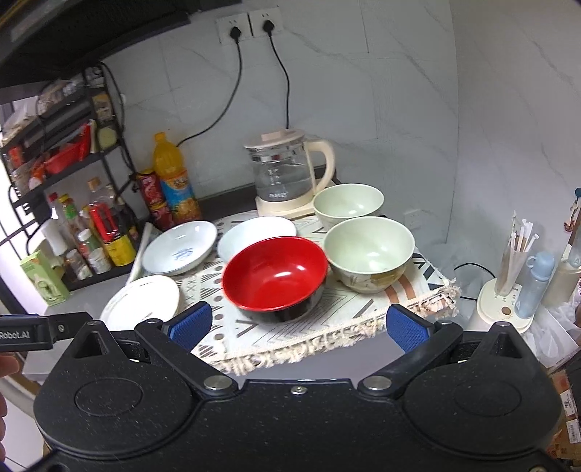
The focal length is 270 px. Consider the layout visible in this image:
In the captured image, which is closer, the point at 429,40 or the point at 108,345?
the point at 108,345

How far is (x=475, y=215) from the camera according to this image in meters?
0.856

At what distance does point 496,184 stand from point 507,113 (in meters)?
0.254

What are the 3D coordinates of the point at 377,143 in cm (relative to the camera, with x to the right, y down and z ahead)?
(25.0, -31.0, 78.0)

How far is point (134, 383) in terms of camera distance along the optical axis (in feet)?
0.160

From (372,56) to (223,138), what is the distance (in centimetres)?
48.9

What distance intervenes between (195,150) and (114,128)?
0.234 metres

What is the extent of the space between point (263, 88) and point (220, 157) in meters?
0.218

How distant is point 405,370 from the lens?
0.060 metres

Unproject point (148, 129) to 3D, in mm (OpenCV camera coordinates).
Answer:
(-383, -291, 572)

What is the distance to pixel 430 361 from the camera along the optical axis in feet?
0.208

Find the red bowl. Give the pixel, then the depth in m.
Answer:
(274, 274), 0.466 m

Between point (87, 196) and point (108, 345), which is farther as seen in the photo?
point (87, 196)

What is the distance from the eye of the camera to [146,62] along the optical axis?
47.5 cm

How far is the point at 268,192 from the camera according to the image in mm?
603

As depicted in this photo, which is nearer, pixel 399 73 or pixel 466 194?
pixel 399 73

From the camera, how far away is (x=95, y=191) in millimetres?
473

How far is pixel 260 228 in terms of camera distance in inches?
24.03
